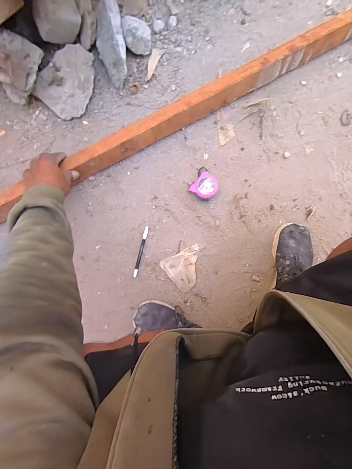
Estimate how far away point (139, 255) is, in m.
0.60
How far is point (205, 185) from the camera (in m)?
0.57
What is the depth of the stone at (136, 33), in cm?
53.2
